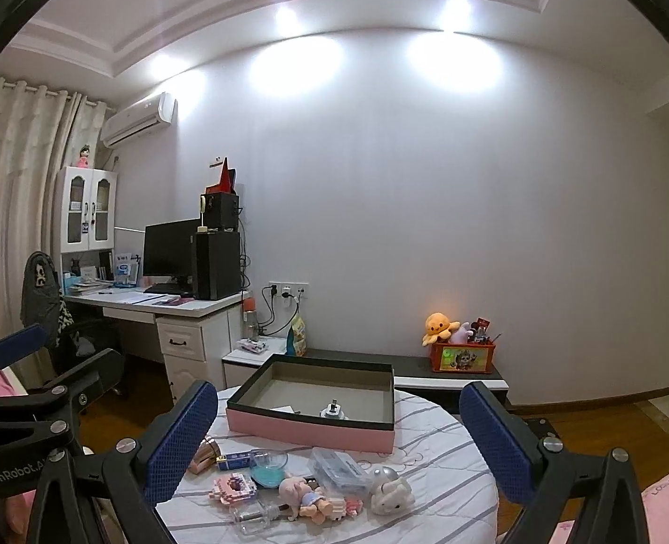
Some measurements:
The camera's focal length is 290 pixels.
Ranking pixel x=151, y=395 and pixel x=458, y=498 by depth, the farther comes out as pixel x=151, y=395.
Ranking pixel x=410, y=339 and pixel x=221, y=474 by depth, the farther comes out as pixel x=410, y=339.
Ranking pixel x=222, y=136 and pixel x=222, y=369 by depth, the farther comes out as pixel x=222, y=136.
